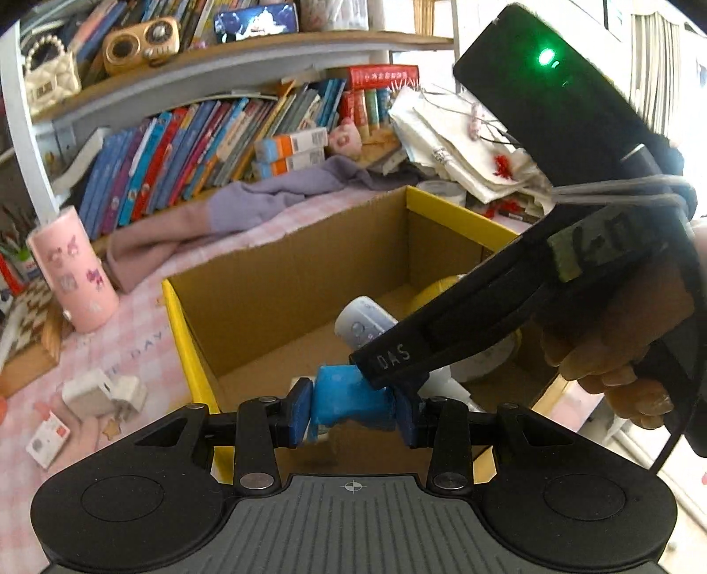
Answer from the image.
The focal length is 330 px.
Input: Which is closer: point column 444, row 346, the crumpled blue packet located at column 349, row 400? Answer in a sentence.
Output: Depth-wise, of point column 444, row 346 and the crumpled blue packet located at column 349, row 400, the nearer is point column 444, row 346.
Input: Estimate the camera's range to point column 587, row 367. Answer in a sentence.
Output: From the look of it, point column 587, row 367 is 0.090 meters from the camera.
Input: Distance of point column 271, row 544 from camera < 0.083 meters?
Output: Yes
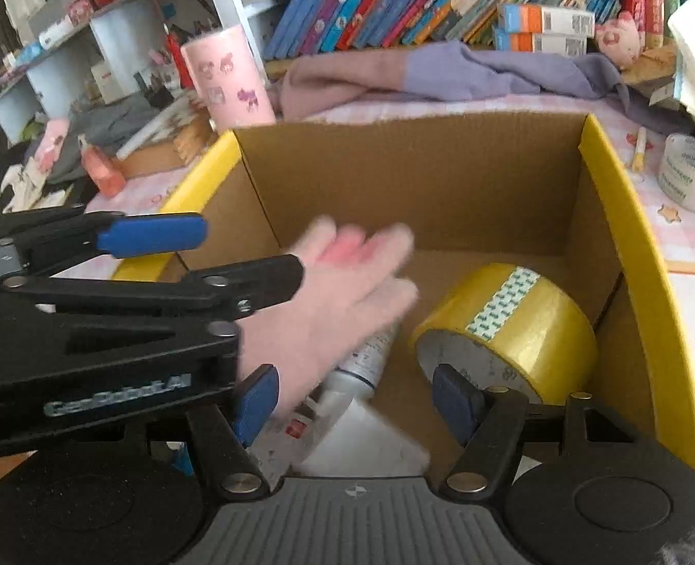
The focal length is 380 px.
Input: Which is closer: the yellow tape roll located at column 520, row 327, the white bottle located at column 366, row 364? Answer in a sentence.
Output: Depth-wise, of the yellow tape roll located at column 520, row 327 and the white bottle located at column 366, row 364, the nearer is the yellow tape roll.
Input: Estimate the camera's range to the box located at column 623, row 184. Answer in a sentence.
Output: From the look of it, the box located at column 623, row 184 is 0.134 meters from the camera.
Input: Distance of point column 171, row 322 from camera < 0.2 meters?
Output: Yes
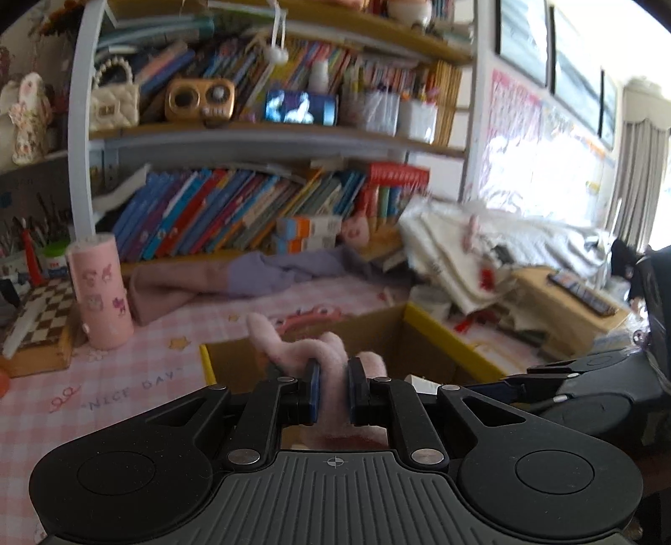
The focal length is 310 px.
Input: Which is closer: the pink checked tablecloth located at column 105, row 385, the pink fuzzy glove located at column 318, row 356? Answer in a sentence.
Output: Depth-wise, of the pink checked tablecloth located at column 105, row 385 and the pink fuzzy glove located at column 318, row 356, the nearer is the pink fuzzy glove.
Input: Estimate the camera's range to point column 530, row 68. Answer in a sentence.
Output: From the look of it, point column 530, row 68 is 1.089 meters from the camera.
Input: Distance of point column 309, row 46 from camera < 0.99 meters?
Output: Yes
